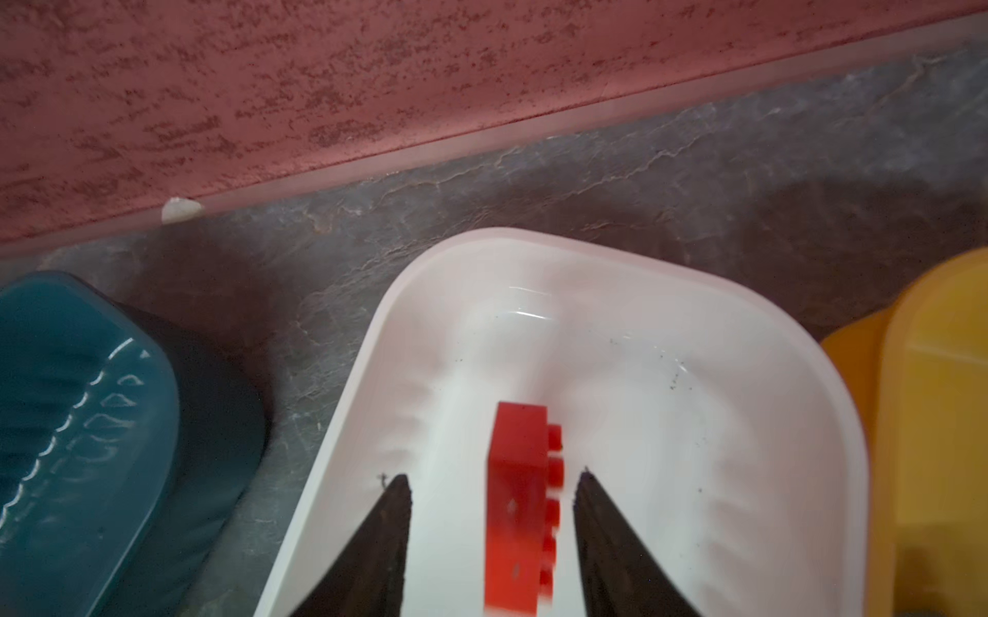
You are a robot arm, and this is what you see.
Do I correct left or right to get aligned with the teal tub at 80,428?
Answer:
left
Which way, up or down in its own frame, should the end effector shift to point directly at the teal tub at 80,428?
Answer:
down
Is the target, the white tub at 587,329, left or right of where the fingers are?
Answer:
right
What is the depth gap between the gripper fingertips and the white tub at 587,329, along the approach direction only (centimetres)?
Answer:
9.1 cm
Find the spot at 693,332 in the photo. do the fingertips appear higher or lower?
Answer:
lower
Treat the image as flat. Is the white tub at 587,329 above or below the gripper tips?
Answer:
above
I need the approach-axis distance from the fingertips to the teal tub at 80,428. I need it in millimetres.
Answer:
102 mm
